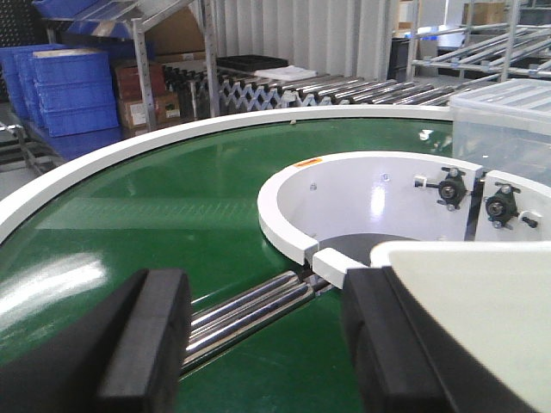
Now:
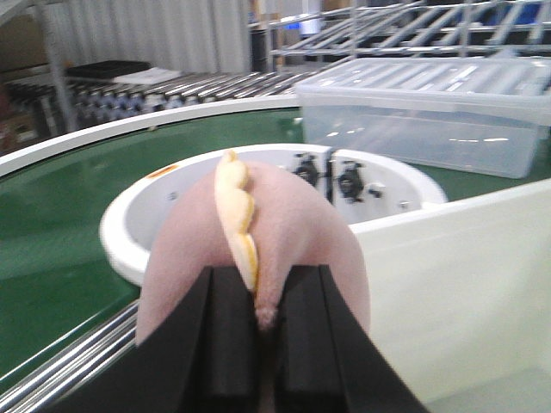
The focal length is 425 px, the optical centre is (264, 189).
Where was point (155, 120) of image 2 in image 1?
[296, 114]
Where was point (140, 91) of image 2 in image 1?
[278, 86]
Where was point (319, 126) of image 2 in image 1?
[468, 142]
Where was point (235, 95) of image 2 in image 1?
[372, 100]
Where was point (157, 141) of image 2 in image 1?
[296, 134]
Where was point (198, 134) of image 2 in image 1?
[337, 133]
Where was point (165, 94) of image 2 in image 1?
[302, 91]
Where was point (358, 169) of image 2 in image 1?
[514, 193]
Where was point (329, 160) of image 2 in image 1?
[480, 179]
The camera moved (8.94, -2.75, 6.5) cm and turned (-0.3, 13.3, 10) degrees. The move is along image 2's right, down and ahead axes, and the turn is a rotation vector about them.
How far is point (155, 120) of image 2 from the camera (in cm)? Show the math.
Same point in image 1: (296, 114)
Lens distortion: small
Without the rotation = (296, 114) rotated by (0.3, -13.3, -10) degrees = (183, 115)
Parallax in x = 183 - 155 = 28 px
Pixels from centre = 183 - 264 = -81 px
Depth = (focal length * move right - pixels from centre * move ahead) / parallax = (425 * 8.94 - (-81) * 6.5) / 28 = (3799.5 - (-526.5)) / 28 = 4326 / 28 = 154.5 cm
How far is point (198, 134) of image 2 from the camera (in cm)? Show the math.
Same point in image 1: (337, 133)
Lens distortion: small
Without the rotation = (337, 133) rotated by (0.3, -13.3, -10) degrees = (227, 128)
Parallax in x = 227 - 198 = 29 px
Pixels from centre = 227 - 264 = -37 px
Depth = (focal length * move right - pixels from centre * move ahead) / parallax = (425 * 8.94 - (-37) * 6.5) / 29 = (3799.5 - (-240.5)) / 29 = 4040 / 29 = 139.3 cm
